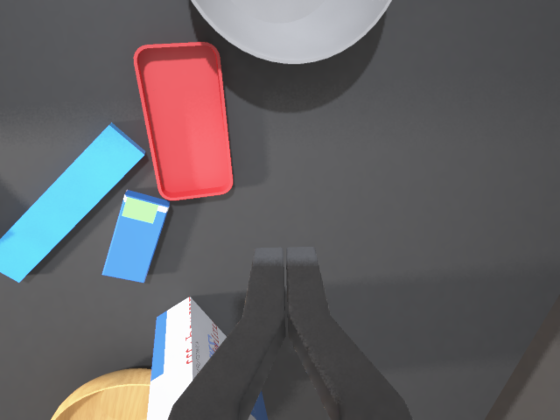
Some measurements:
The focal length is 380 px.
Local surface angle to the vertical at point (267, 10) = 90 degrees
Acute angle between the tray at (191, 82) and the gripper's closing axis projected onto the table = 89 degrees
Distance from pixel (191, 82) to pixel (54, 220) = 125 millimeters
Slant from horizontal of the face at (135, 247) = 0 degrees
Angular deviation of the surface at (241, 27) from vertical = 34 degrees
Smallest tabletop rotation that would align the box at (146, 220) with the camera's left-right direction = 67 degrees
